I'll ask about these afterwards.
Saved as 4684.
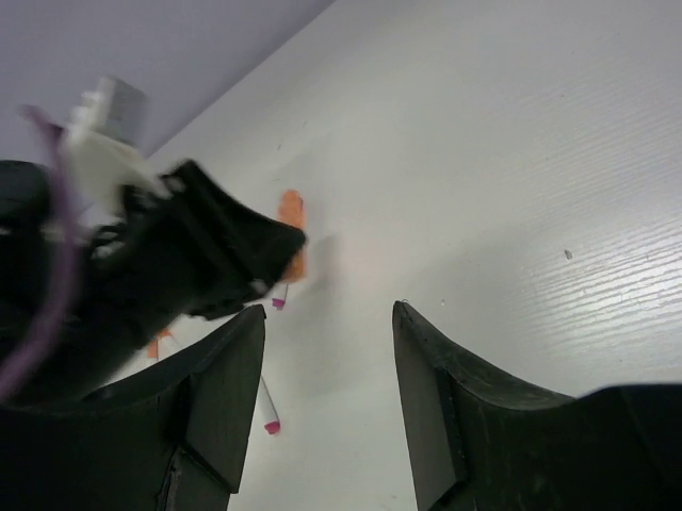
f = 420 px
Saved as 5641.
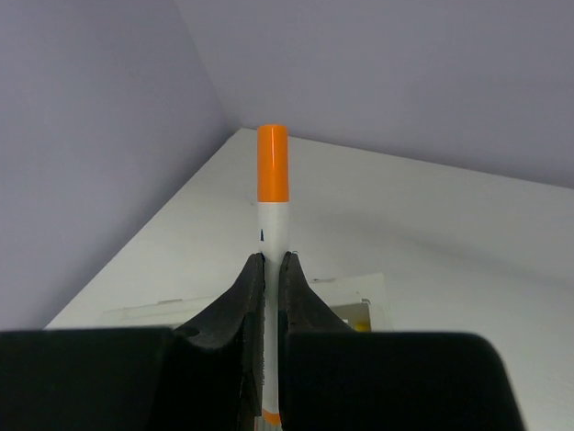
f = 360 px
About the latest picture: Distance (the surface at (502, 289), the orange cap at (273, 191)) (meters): 0.260
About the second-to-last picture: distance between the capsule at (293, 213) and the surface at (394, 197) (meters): 0.118
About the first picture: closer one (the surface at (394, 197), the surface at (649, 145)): surface at (649, 145)
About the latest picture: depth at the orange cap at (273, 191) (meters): 0.144
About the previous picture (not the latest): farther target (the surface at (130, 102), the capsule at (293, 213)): capsule at (293, 213)
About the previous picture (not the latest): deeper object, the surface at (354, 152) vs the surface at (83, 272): surface at (354, 152)
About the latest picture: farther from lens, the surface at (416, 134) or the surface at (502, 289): surface at (416, 134)
